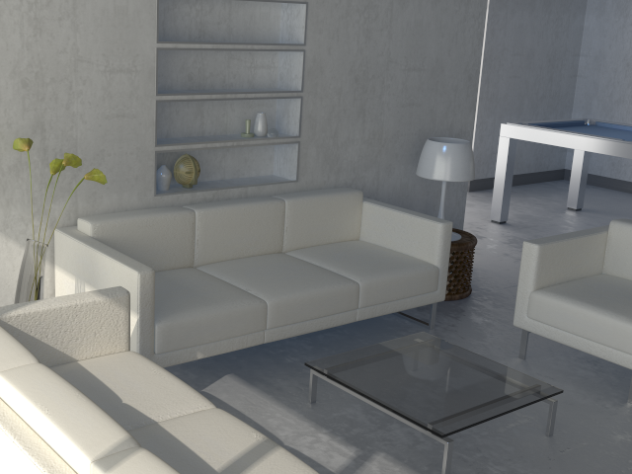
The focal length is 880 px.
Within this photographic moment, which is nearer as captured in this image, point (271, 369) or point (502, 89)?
point (271, 369)

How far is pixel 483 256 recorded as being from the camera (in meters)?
6.29

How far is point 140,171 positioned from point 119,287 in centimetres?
117

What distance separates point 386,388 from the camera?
3503 mm

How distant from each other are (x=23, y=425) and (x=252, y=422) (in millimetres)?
1500

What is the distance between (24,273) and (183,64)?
1.55m

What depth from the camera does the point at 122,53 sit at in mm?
4089

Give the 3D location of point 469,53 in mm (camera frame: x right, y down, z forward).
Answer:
(980, -1173, 5673)

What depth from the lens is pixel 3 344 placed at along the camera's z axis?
249 centimetres

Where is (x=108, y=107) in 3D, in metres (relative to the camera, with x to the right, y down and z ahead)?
(-0.98, -0.61, 4.10)

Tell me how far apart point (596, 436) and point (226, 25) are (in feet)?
9.01

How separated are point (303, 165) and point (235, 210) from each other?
0.70m

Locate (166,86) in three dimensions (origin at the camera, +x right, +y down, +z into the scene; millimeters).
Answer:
(-779, -784, 4527)

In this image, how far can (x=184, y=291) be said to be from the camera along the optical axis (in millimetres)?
3905

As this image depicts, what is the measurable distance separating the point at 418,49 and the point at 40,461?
3.96 m

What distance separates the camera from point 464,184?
19.5 ft

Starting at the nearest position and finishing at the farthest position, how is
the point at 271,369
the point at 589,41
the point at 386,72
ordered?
the point at 271,369
the point at 386,72
the point at 589,41

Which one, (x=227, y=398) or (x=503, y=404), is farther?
(x=227, y=398)

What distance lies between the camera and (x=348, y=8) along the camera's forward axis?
16.2 feet

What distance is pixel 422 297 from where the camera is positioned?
4624 mm

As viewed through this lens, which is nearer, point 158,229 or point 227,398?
point 227,398

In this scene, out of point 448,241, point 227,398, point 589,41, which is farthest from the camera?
point 589,41

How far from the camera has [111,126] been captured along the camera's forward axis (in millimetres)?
4135
